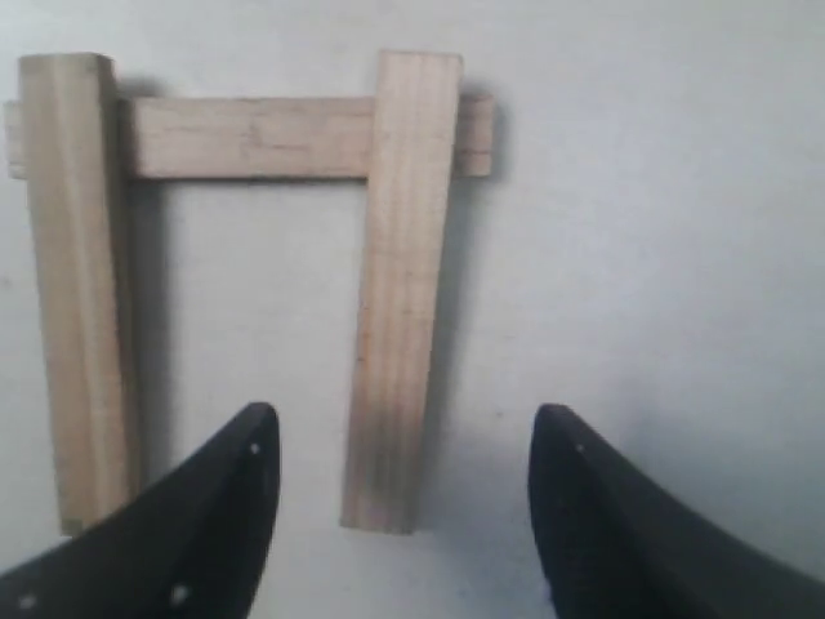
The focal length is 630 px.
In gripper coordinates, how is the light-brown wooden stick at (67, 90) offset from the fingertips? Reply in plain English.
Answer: The TCP reaches the light-brown wooden stick at (67, 90) after a tool-frame translation of 6.6 centimetres to the left, 6.3 centimetres up and 2.9 centimetres forward.
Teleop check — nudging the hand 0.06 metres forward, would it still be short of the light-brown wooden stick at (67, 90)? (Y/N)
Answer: N
